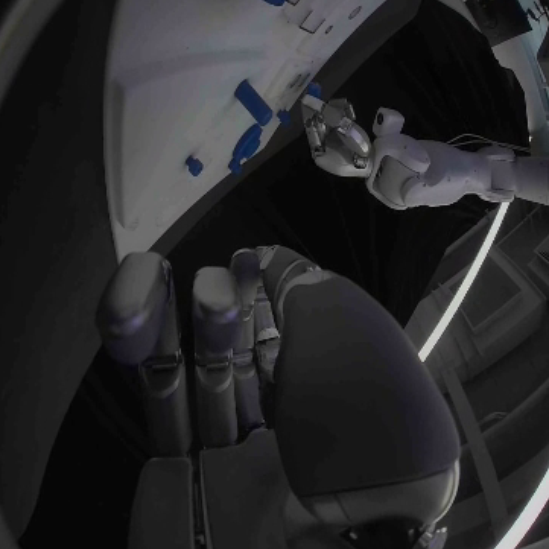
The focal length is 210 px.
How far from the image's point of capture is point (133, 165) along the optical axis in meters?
0.11

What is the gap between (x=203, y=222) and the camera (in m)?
0.46

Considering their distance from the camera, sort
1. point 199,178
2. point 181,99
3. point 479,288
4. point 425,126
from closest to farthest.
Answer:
1. point 181,99
2. point 199,178
3. point 425,126
4. point 479,288

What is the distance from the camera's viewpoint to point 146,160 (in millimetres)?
123

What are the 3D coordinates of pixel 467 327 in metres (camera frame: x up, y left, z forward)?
(-0.410, -2.074, 1.549)

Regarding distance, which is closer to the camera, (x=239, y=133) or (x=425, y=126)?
(x=239, y=133)

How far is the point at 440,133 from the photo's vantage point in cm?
79.5

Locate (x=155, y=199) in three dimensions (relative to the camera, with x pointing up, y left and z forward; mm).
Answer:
(57, 111, 174)

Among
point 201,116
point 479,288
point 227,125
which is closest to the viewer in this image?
point 201,116

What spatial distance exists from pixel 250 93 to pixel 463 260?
292.1 centimetres

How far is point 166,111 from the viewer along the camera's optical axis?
0.348ft

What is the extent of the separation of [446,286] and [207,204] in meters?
2.66

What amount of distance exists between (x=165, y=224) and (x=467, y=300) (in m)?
2.66

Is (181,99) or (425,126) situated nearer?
(181,99)

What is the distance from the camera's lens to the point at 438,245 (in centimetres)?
104.4

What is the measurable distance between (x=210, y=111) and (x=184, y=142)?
29mm

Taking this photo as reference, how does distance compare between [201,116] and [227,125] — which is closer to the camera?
[201,116]

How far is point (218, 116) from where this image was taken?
16.7cm

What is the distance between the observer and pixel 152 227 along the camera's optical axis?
23.3 cm

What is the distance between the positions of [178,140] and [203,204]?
25.5cm

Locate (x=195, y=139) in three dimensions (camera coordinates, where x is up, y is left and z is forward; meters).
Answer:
(0.097, 0.072, 0.165)

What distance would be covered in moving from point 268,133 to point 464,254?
2.83 meters

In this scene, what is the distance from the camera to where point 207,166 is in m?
0.26
